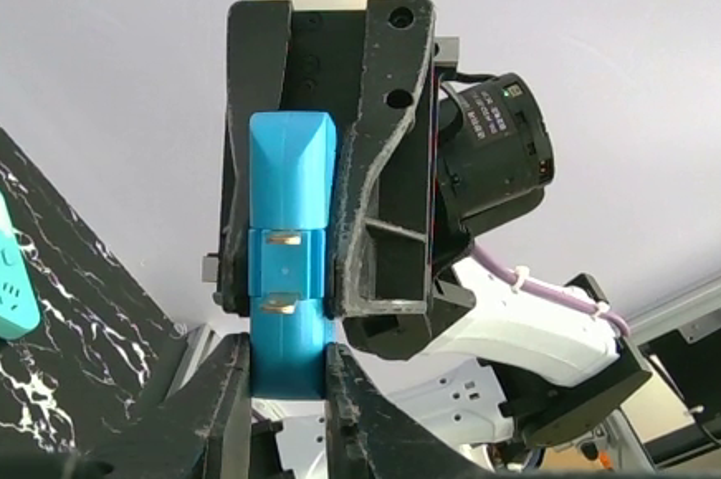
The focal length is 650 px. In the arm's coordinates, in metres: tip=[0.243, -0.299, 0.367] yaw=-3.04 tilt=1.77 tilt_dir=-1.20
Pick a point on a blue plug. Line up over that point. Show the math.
Blue plug: at (286, 359)
Where the gripper would land: (290, 360)
Error right in the image ≈ -0.007 m
Error up in the image ≈ -0.010 m
Image right, in the arm's axes = (cos(yaw), sin(yaw)) = (cos(-3.04), sin(-3.04)) = (-0.995, -0.101)
Image up, in the arm's axes = (-sin(yaw), cos(yaw)) = (0.101, -0.995)
Move = error right · image right + error up · image up = -0.007 · (-0.995, -0.101) + (-0.010) · (0.101, -0.995) = (0.006, 0.011) m
Goal = tip + move = (0.243, -0.299) + (0.006, 0.011) = (0.249, -0.288) m
Distance to move = √(0.006² + 0.011²) = 0.013 m
Lined up to begin with (within 0.02 m)? 0.013 < 0.02, so yes
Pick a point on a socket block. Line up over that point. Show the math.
Socket block: at (293, 172)
Where the gripper would land: (290, 360)
Error right in the image ≈ -0.035 m
Error up in the image ≈ 0.006 m
Image right, in the arm's axes = (cos(yaw), sin(yaw)) = (cos(-3.04), sin(-3.04)) = (-0.995, -0.101)
Image up, in the arm's axes = (-sin(yaw), cos(yaw)) = (0.101, -0.995)
Move = error right · image right + error up · image up = -0.035 · (-0.995, -0.101) + 0.006 · (0.101, -0.995) = (0.035, -0.002) m
Goal = tip + move = (0.243, -0.299) + (0.035, -0.002) = (0.278, -0.301) m
Distance to move = √(0.035² + (-0.002)²) = 0.035 m
Lined up to begin with (within 0.02 m)? 0.035 ≥ 0.02, so no
